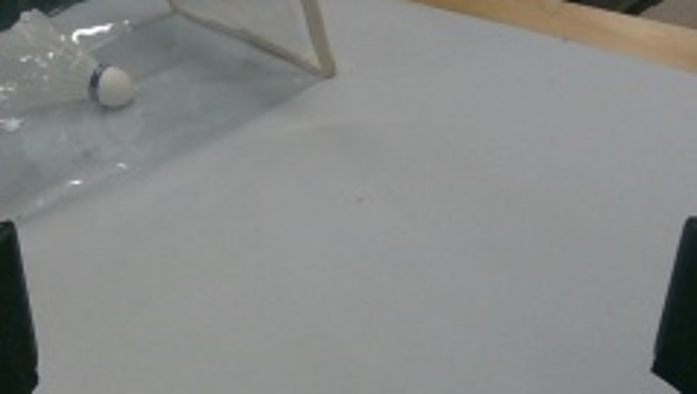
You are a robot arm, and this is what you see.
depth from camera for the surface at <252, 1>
442mm
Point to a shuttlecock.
<74, 74>
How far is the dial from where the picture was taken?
I can't find the dial in this picture.
